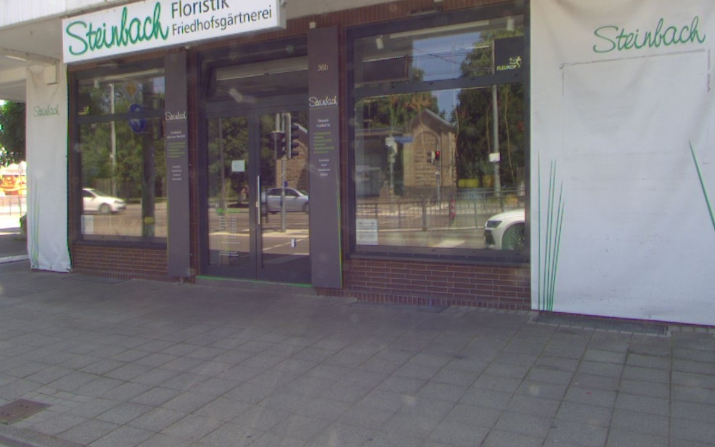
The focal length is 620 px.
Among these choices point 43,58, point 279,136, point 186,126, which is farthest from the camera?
point 279,136

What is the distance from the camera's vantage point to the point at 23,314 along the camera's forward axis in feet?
22.8

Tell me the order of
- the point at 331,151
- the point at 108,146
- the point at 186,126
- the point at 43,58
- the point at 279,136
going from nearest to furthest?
1. the point at 331,151
2. the point at 186,126
3. the point at 43,58
4. the point at 108,146
5. the point at 279,136

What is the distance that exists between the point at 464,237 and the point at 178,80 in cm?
433

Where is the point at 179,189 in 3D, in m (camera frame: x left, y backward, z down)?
(2.46, -8.33, -0.44)

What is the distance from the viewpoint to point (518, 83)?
21.3 feet

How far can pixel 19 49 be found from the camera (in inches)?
340

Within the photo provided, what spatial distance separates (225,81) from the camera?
31.0ft

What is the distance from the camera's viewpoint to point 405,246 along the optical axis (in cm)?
727

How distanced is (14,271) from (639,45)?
9.64 m

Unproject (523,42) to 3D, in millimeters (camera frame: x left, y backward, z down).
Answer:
(-1689, -6518, -1794)

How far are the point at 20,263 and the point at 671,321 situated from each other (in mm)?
10334

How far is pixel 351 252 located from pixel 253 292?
140cm

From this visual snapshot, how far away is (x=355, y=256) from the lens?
735cm

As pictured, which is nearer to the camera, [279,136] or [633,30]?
[633,30]

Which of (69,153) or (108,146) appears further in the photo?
(108,146)

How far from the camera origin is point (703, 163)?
5817 millimetres

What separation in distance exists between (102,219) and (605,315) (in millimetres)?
7302

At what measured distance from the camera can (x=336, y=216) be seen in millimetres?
7297

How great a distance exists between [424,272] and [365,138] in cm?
188

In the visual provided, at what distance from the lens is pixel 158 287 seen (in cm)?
821

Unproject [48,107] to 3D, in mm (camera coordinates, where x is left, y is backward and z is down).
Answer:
(4992, -9552, -1792)
